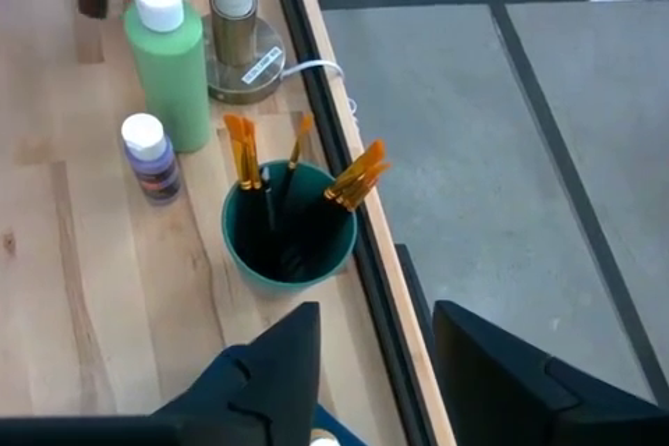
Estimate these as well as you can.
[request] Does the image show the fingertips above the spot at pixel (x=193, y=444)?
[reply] Yep
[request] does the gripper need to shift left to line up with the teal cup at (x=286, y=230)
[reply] Yep
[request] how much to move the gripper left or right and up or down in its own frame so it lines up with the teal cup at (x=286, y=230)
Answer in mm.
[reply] Left: 54 millimeters, down: 52 millimeters
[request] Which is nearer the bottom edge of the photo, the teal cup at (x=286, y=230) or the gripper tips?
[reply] The gripper tips
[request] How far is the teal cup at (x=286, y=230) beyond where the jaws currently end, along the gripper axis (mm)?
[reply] Roughly 232 millimeters
